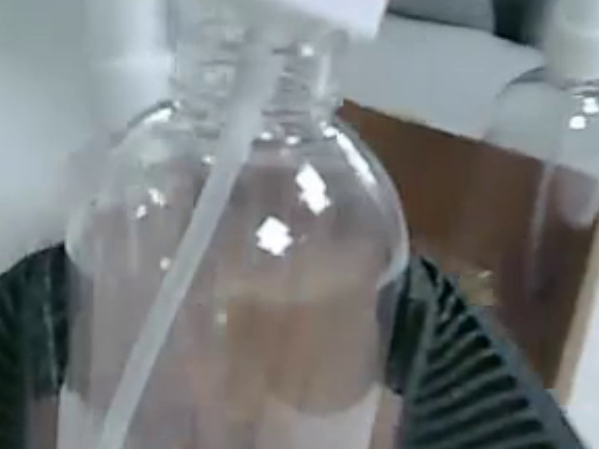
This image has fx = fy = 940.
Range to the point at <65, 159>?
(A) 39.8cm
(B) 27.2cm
A
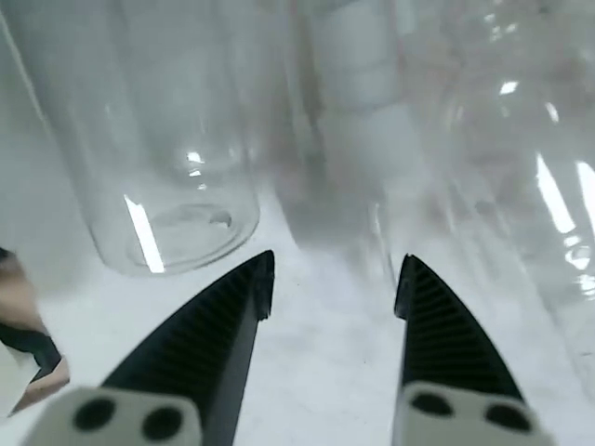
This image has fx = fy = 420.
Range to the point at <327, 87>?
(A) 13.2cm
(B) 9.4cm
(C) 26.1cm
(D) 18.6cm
A
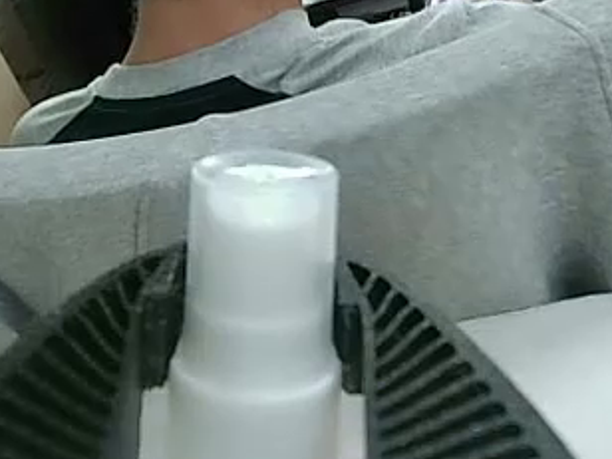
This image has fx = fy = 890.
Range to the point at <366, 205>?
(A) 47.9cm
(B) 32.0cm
A
